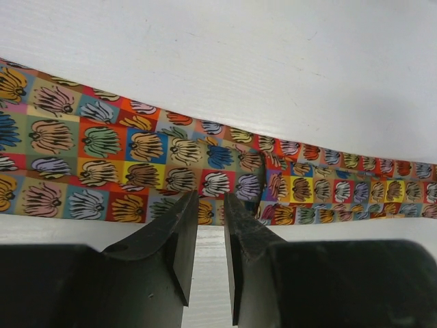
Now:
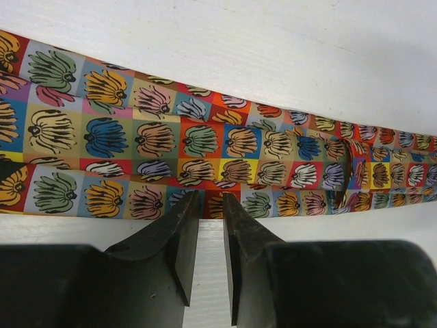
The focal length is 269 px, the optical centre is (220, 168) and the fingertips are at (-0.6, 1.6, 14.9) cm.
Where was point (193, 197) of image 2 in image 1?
[191, 198]
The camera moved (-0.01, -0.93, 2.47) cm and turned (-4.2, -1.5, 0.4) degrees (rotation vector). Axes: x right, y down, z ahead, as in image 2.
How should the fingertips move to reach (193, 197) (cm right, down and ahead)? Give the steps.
Same point in image 1: (191, 198)
Lens distortion: small
Without the rotation = (191, 198) rotated by (4.2, 1.5, -0.4) degrees = (198, 178)
Parallax in y = 178 - 197 = -19 px
Pixels from centre = 178 - 168 = 10 px
Depth = (focal length * move down - pixels from centre * move ahead) / parallax = (269 * (-0.93) - 10 * 2.47) / (-19) = (-250.17 - 24.7) / (-19) = -274.87 / (-19) = 14.5 cm
Right of the camera = (x - centre x) * depth / focal length = (193 - 220) * 14.5 / 269 = -1.5 cm
Down from the camera = (y - centre y) * depth / focal length = (197 - 168) * 14.5 / 269 = 1.6 cm
Offset = (right, down, depth) - fingertips = (-1.5, 1.6, 14.5) - (-0.6, 1.6, 14.9) = (-0.9, 0.0, -0.4) cm
Would the fingertips close on that exact spot? yes
